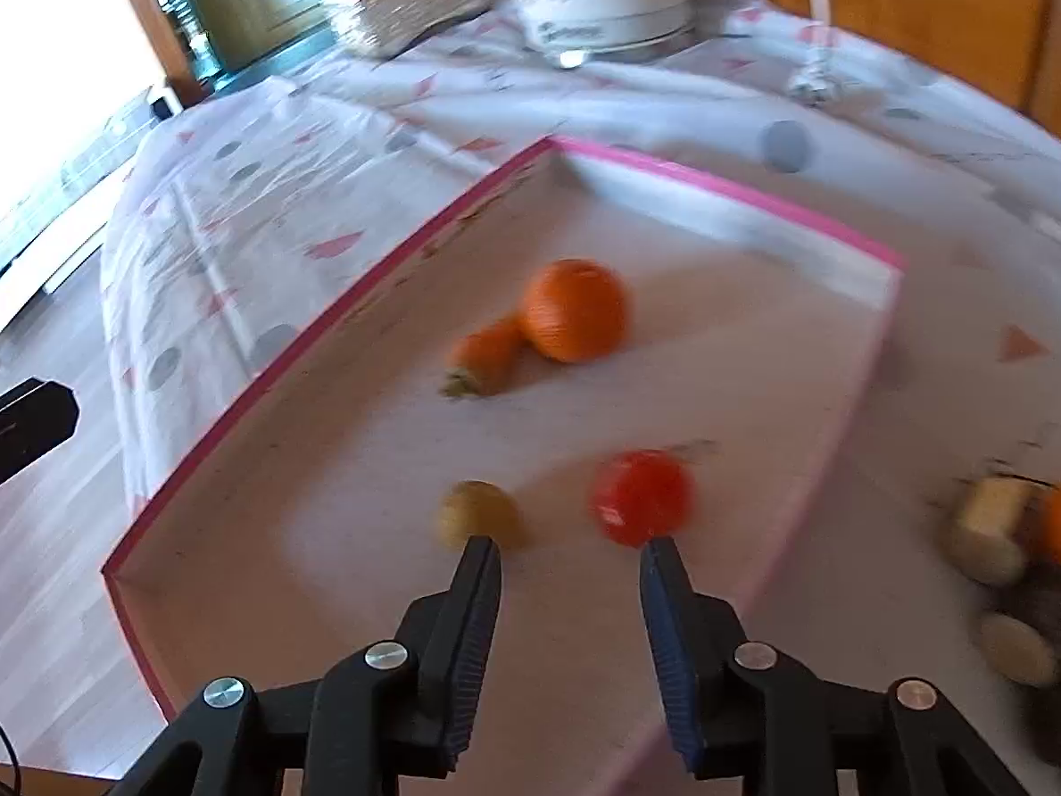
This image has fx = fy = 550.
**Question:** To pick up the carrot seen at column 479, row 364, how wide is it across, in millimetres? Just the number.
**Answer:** 23

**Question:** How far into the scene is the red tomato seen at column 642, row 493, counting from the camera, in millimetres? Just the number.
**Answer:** 156

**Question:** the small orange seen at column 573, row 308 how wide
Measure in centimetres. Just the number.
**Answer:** 3.9

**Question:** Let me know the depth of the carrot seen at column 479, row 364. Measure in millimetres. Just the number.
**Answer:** 197

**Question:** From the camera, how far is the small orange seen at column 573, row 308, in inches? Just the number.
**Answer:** 7.4

